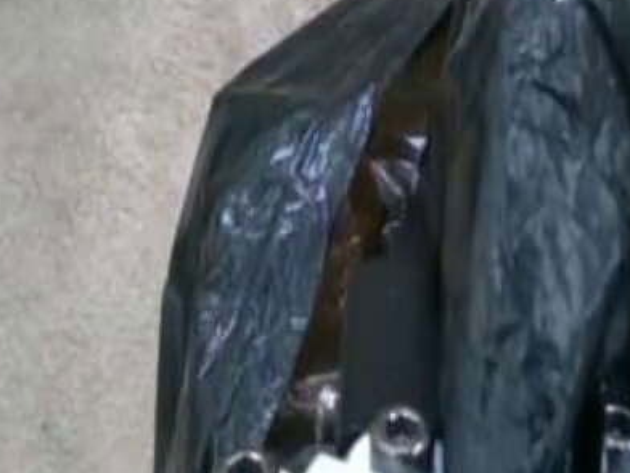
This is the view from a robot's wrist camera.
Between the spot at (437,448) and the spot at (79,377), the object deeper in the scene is the spot at (79,377).
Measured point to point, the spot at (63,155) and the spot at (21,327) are 110 mm apart.
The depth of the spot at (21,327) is 565 mm.
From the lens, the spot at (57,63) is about 655 mm away.
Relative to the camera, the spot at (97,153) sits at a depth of 626 mm.
